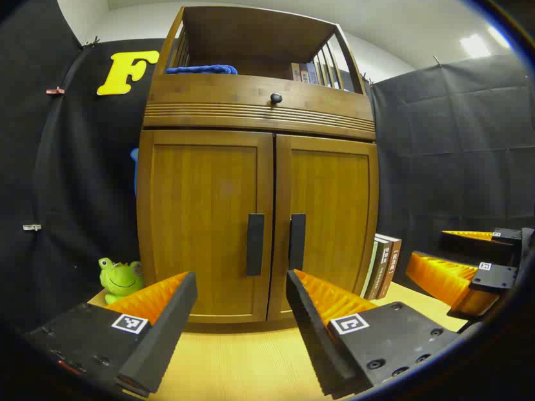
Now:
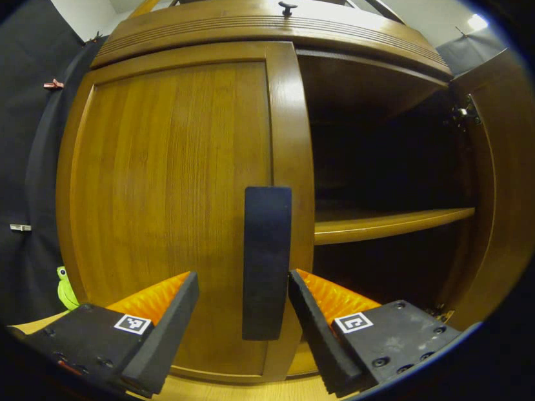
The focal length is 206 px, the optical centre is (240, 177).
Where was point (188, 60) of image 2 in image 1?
[217, 142]
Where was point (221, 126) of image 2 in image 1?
[235, 182]
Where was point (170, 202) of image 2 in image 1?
[212, 216]
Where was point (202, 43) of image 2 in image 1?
[223, 128]
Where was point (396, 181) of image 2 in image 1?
hidden
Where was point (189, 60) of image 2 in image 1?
[218, 142]
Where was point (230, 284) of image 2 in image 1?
[237, 250]
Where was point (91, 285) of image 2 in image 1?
[159, 262]
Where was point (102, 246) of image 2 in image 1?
[172, 238]
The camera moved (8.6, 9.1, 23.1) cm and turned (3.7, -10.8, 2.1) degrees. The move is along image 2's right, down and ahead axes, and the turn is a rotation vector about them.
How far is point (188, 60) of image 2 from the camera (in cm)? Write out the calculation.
In image 1: (217, 142)
Lens distortion: too large to triangulate
Estimated depth ≈ 18.8 cm
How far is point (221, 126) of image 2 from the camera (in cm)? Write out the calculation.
In image 1: (235, 182)
Lens distortion: too large to triangulate
Estimated depth ≈ 18.0 cm
